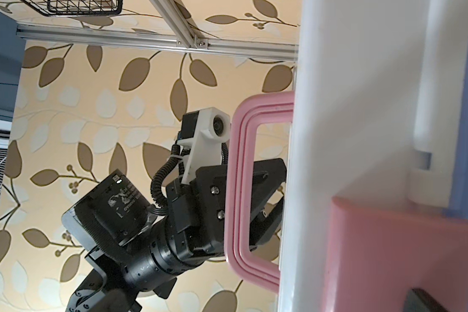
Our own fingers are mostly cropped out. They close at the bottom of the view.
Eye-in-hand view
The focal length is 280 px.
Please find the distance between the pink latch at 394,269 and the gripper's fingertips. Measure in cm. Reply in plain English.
The distance separating the pink latch at 394,269 from the fingertips is 4.7cm.
